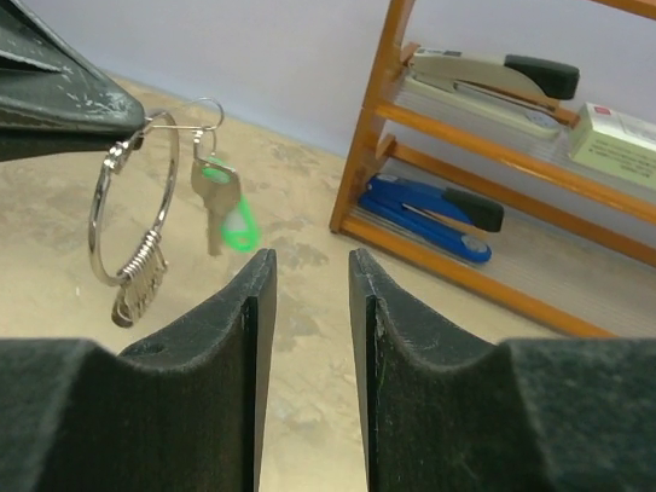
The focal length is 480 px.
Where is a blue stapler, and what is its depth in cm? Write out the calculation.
Pixel: (435, 213)
Edges: (366, 189), (473, 228)
Apparent span = √((473 − 366)² + (228 − 189)²) = 114 px
Real span ≈ 12.1 cm
Depth = focal length × real span / apparent span = 480 × 12.1 / 114 = 50.9 cm
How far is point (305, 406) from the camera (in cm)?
35.9
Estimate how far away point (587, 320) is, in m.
0.480
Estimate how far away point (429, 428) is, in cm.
5.6
